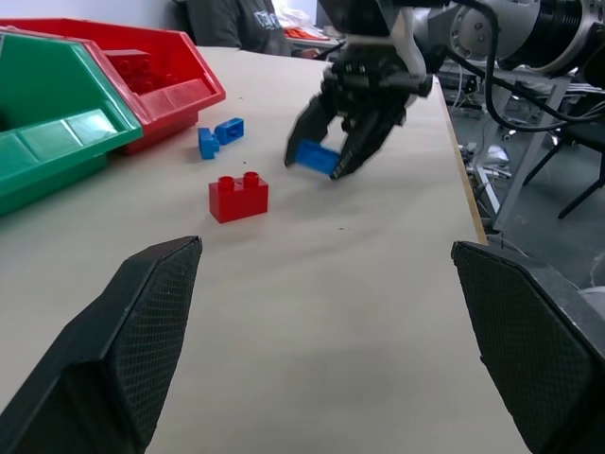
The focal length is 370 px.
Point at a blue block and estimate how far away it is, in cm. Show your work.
Position in the image: (314, 156)
Opposite edges: (297, 149), (337, 165)
Apparent size = sqrt((337 - 297)**2 + (165 - 149)**2) = 43 px
True size ~ 3.2 cm
Depth = focal length * true size / apparent size = 370 * 3.2 / 43 = 27.5 cm
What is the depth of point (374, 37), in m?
0.242
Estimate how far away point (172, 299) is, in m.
0.078
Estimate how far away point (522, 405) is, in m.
0.070
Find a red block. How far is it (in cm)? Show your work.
Position in the image: (236, 198)
Opposite edges: (210, 201), (267, 192)
Apparent size = sqrt((267 - 210)**2 + (201 - 192)**2) = 58 px
True size ~ 3.4 cm
Depth = focal length * true size / apparent size = 370 * 3.4 / 58 = 21.7 cm
